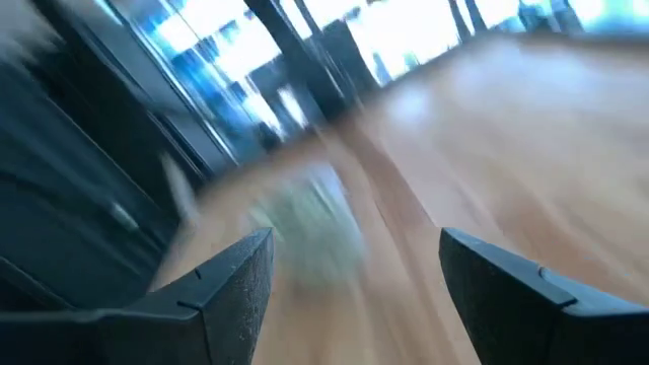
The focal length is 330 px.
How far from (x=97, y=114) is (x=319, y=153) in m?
1.588

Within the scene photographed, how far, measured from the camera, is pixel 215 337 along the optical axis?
6.5cm

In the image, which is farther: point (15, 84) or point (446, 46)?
point (15, 84)

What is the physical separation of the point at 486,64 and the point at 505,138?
26.2cm

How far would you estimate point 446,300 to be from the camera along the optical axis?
251 millimetres

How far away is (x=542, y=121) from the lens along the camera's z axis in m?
0.369

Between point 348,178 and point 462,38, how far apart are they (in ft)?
1.602

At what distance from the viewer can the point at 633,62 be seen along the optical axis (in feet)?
1.225

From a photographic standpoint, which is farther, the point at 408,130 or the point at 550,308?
the point at 408,130

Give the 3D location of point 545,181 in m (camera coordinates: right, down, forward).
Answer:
(0.196, -0.001, 0.297)

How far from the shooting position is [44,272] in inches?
62.14

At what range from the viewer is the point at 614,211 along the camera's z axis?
0.242 metres

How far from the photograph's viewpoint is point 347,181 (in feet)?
1.569

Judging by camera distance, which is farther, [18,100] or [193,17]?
[18,100]

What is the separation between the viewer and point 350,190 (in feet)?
1.496

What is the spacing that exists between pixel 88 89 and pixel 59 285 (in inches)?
38.54

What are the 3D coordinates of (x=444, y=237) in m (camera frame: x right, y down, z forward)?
(0.037, 0.017, 0.105)
